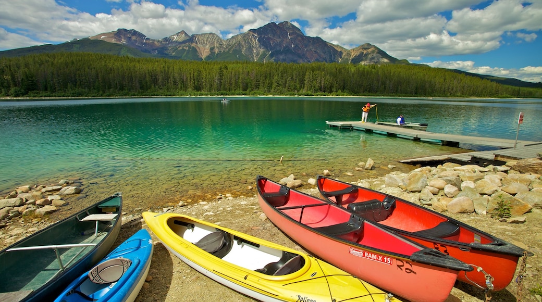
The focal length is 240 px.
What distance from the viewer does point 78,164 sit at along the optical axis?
651 inches

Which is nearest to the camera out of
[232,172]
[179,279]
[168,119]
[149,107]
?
[179,279]

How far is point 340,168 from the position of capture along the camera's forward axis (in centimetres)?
1561

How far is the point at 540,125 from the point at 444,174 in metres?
43.4

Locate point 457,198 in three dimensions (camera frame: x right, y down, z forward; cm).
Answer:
(650, 165, 830)

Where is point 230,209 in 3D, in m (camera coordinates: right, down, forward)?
(-1.66, 2.38, 9.76)

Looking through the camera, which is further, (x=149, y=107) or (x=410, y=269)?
(x=149, y=107)

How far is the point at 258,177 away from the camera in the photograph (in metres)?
9.62

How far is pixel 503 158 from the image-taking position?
47.6ft

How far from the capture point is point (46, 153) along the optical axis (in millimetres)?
19734

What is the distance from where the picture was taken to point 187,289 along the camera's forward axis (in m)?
5.42

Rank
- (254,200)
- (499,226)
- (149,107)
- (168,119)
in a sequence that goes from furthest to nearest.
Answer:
1. (149,107)
2. (168,119)
3. (254,200)
4. (499,226)

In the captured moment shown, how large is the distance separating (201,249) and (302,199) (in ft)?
12.4

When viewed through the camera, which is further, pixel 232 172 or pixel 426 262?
pixel 232 172

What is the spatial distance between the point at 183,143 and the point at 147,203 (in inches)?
529

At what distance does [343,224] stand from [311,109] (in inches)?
2295

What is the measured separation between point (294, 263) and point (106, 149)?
2170cm

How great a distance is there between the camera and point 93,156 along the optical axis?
18.4 metres

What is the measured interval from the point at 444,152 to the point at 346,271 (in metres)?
20.1

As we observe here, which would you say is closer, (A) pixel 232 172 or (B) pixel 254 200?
(B) pixel 254 200

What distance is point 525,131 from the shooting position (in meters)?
31.2

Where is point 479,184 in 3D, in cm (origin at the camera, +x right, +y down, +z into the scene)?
(792, 126, 903)

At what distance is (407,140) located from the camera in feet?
82.5
